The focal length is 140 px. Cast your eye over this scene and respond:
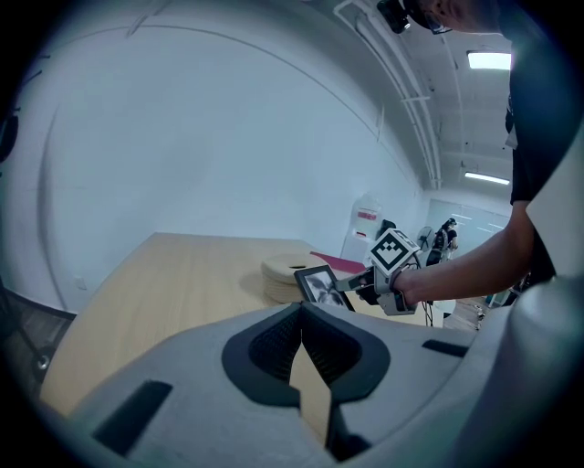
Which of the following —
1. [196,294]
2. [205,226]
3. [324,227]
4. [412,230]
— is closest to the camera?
[196,294]

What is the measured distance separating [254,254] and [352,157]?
1.361m

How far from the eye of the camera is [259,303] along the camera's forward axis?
326 mm

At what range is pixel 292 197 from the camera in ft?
3.350

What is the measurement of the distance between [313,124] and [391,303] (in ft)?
4.103

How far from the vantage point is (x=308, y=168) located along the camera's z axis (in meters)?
1.028

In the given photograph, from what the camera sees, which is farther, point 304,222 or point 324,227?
point 324,227

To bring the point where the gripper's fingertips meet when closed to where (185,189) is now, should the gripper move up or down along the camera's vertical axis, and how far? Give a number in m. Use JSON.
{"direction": "up", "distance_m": 0.307}

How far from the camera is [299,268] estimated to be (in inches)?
16.44

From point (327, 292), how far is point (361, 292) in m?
0.085

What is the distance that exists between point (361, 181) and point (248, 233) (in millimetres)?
1360

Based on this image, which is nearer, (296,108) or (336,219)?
(296,108)

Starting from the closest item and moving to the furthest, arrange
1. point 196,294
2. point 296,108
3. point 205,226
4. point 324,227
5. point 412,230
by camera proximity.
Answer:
point 196,294 → point 205,226 → point 296,108 → point 324,227 → point 412,230

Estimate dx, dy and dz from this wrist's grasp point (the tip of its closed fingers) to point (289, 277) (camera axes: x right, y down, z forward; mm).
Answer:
(-24, 46, 212)

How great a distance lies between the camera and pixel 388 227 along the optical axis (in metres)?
1.986

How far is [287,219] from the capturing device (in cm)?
104.9

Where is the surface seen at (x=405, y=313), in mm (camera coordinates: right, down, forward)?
(218, 155, 212)

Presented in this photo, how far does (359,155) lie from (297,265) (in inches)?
59.02

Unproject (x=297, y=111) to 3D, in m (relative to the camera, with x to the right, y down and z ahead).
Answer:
(0.004, -0.934, 0.829)

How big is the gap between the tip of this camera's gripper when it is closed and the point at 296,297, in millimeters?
257

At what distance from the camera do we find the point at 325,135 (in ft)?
3.354

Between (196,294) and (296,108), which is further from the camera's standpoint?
(296,108)

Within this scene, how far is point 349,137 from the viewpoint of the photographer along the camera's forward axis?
3.882 feet

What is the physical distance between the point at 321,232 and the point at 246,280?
97.3 centimetres

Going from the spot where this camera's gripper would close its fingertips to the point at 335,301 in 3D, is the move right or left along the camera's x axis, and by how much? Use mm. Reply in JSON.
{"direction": "right", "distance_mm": 84}

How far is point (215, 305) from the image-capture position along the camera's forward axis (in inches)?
10.98

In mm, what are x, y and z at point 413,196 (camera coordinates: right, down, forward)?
(3064, -1012, 2906)
